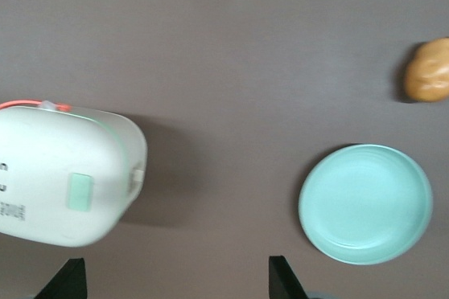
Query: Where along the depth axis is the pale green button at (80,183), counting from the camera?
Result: Somewhere near 353 millimeters.
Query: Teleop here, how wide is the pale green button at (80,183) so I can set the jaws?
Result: 27 millimeters or so.
